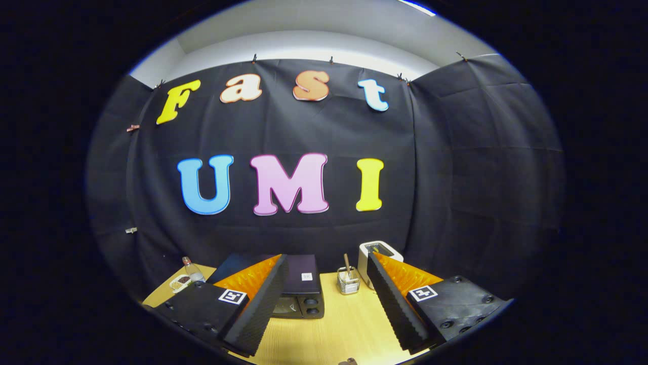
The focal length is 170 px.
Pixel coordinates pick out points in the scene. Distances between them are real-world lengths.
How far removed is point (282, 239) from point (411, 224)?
0.749 m

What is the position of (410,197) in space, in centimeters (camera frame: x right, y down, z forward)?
(48.6, 5.6, 90.3)

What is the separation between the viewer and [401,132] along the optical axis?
0.883 m

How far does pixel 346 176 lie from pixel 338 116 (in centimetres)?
36.7

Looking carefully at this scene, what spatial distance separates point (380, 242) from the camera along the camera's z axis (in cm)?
65.6

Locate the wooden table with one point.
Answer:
[345,324]

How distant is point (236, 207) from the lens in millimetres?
684

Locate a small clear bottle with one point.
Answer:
(193, 269)

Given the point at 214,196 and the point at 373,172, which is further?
the point at 373,172

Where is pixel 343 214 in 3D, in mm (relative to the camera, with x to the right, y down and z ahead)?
(73, 143, 801)

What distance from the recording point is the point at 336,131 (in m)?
0.791

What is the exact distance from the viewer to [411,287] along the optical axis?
7.6cm

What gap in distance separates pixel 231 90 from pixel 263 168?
58.2cm

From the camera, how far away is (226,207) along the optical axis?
2.203 ft

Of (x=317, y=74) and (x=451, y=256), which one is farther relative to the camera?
(x=317, y=74)

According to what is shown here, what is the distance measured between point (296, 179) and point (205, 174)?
1.527 feet

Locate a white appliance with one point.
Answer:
(364, 261)

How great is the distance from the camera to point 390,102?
0.871 meters

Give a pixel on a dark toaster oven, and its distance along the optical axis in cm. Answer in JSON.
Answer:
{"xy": [301, 291], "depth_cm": 32.4}

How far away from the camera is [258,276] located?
9.8 centimetres
